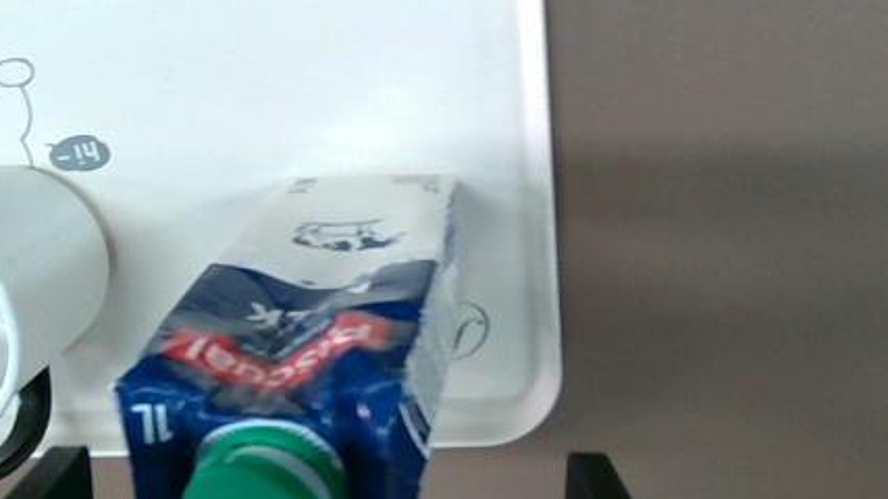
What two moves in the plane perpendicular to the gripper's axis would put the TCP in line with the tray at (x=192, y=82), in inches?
Left 2.8in, up 3.2in.
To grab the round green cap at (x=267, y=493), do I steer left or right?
Left.
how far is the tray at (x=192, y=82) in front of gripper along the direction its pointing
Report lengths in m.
About 0.189m.
